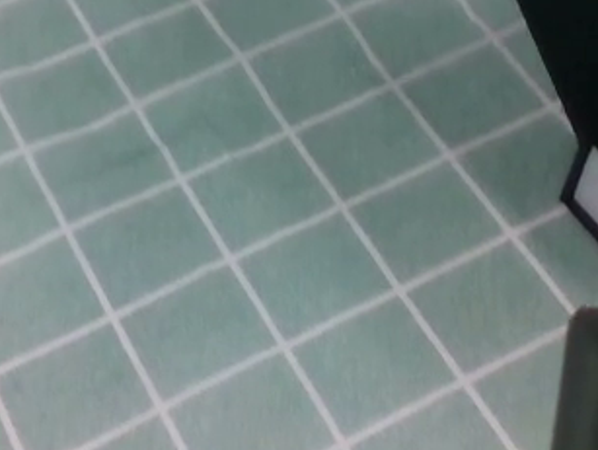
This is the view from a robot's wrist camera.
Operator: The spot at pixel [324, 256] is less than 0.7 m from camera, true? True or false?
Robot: true
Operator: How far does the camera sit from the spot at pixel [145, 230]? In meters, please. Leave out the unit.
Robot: 0.43
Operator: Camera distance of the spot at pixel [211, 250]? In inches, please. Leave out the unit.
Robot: 17
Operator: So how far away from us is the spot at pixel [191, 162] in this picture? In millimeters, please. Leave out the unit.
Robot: 450
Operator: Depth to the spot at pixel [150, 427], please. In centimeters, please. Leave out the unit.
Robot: 40
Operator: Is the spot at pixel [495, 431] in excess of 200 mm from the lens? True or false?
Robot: true
